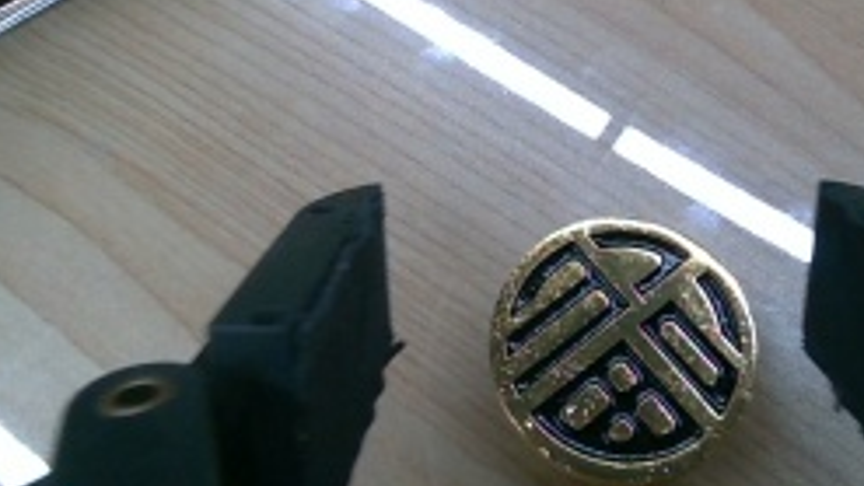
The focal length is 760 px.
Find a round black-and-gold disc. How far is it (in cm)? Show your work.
Location: (624, 333)
Endpoints: (491, 351), (753, 351)
Size in the image = 753 - 491 = 262 px
Physical size ≈ 3.8 cm
Depth = focal length · physical size / size in the image = 760 · 3.8 / 262 = 11.0 cm
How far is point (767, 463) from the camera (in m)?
0.115
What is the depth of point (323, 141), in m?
0.138
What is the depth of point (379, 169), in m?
0.136
